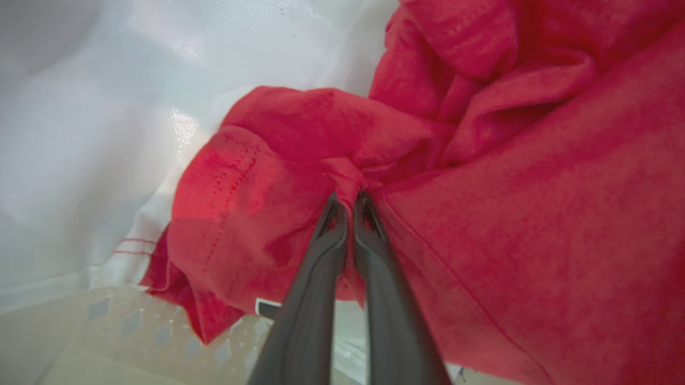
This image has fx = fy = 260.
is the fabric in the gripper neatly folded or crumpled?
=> It's crumpled and bunched up.
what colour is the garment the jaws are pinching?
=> red
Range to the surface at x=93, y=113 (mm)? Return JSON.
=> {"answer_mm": 83}
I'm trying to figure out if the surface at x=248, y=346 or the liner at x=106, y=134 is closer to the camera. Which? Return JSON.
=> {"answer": "liner at x=106, y=134"}
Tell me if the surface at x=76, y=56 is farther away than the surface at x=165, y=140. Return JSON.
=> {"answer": false}
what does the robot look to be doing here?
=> picking up a garment
